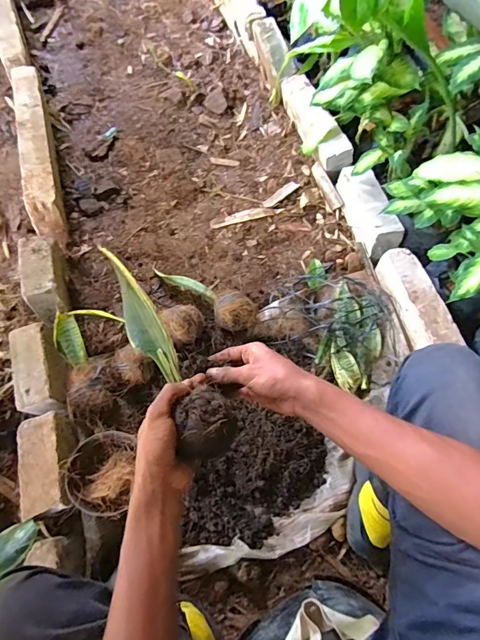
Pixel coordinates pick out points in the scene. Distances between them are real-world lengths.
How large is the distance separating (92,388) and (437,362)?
0.669 m

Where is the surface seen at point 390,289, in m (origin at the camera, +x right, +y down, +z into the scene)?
(0.371, -0.075, 1.033)

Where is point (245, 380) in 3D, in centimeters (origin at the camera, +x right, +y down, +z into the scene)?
(0.7, 7.2, 49.9)

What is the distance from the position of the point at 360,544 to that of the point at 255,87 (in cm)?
147.8

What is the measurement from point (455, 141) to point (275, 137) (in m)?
0.580

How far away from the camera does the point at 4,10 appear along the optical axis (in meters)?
1.442

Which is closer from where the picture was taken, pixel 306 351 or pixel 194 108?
pixel 306 351

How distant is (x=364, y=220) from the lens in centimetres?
111.5

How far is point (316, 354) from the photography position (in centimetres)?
103.5

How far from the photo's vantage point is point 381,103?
0.975m

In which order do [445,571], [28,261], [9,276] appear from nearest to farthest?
1. [445,571]
2. [28,261]
3. [9,276]

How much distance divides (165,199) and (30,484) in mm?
871

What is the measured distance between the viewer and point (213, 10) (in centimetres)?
177.6

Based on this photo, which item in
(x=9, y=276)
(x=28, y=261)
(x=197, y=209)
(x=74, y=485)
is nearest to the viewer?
(x=74, y=485)

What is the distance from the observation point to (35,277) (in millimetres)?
975

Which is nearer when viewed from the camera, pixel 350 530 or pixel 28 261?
pixel 350 530

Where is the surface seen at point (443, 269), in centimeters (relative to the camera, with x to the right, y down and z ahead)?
(50.3, -12.6, 104.0)

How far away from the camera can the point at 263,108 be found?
148.6 cm

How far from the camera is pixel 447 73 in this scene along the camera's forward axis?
964 millimetres

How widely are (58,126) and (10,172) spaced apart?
230 mm

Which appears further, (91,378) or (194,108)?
(194,108)

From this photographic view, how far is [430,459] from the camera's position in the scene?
414mm

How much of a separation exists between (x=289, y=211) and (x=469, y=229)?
0.492 meters
